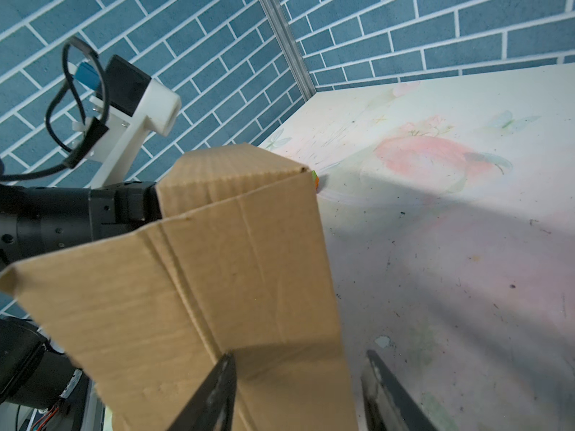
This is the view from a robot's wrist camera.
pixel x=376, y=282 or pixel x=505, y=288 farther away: Pixel x=376, y=282
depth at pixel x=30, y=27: 18.8 inches
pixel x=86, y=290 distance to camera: 2.9 inches
